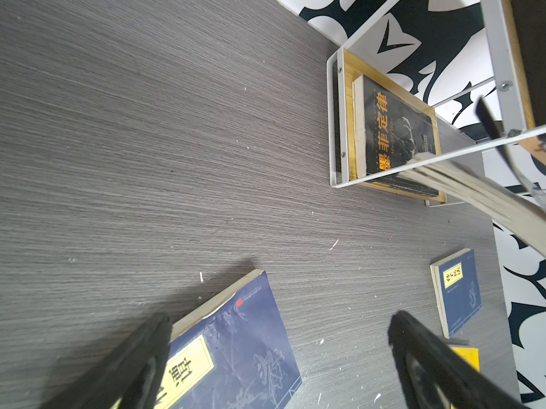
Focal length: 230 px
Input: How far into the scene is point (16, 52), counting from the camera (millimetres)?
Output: It's roughly 182 mm from the lens.
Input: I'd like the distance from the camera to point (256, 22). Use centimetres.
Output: The camera is 31.1 cm from point (256, 22).
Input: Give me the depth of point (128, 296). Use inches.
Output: Roughly 7.9 in from the viewpoint.
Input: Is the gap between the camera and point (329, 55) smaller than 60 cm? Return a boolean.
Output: true
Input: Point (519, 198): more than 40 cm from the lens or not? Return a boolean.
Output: false
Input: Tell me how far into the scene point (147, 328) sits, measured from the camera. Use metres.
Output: Approximately 0.084 m.
